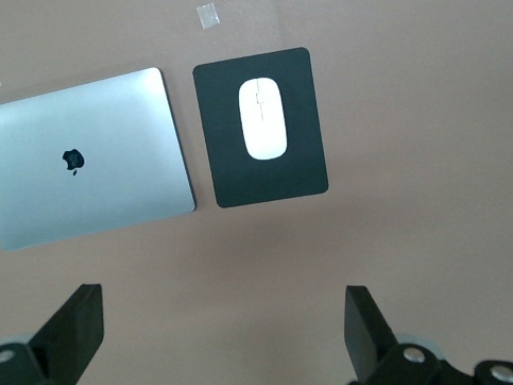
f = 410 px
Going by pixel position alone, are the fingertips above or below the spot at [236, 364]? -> above
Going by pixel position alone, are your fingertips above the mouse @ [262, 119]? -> no
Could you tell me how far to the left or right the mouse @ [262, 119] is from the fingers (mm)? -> right: 26 millimeters
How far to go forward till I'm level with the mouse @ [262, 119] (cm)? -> 41.9 centimeters
